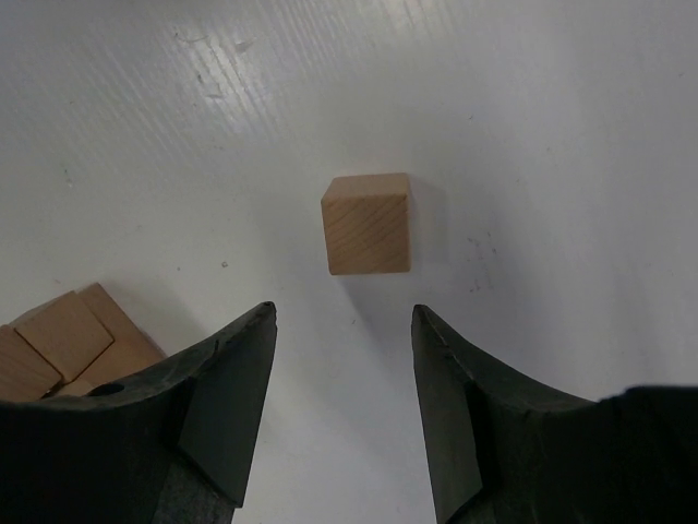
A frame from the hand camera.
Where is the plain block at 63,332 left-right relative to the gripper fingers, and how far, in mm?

Maybe 119 millimetres to the left.

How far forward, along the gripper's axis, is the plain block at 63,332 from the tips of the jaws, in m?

0.009 metres more.

